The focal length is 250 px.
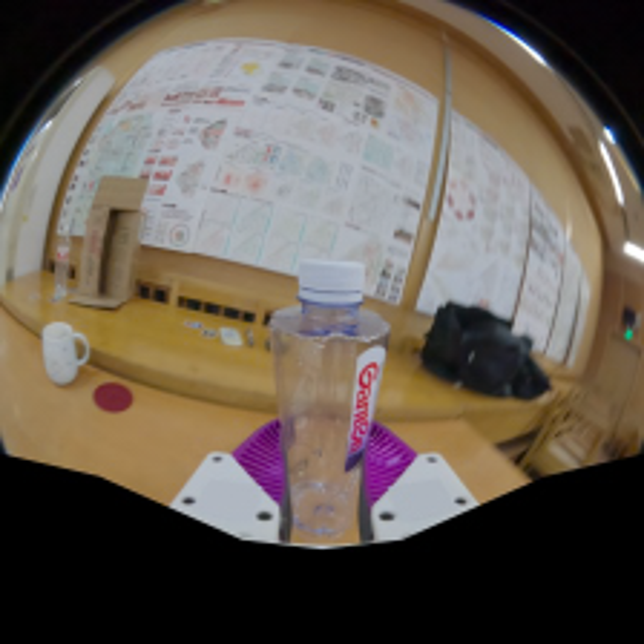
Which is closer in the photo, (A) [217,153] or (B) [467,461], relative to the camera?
(B) [467,461]

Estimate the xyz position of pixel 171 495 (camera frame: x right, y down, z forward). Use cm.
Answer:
(-19.0, 22.0, 20.9)

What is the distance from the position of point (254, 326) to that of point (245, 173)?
55.3 centimetres

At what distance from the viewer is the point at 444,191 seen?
0.945 m

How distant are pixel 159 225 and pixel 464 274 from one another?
53.23 inches

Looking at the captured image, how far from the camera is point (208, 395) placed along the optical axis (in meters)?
0.434

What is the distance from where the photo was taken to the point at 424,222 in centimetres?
96.6

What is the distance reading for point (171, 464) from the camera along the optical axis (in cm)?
26.0

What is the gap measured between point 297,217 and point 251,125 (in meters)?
0.435

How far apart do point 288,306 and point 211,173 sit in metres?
0.584

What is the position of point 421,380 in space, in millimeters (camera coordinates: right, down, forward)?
(322, 195, 761)

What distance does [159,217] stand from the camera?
712mm

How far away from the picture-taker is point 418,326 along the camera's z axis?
1093 millimetres

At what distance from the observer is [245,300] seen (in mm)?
881

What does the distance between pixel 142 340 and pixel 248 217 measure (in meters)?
0.551

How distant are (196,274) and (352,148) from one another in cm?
76.4

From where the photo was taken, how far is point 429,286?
1.039 m

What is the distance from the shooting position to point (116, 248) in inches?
22.76

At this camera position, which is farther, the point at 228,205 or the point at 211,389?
the point at 228,205

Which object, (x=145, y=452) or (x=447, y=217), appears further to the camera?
(x=447, y=217)

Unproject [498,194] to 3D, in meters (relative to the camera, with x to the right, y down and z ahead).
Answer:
(1.022, -0.735, 1.034)

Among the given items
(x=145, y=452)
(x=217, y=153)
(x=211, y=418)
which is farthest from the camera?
(x=217, y=153)

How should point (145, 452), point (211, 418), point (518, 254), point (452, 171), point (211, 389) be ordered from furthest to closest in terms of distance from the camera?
point (518, 254)
point (452, 171)
point (211, 389)
point (211, 418)
point (145, 452)
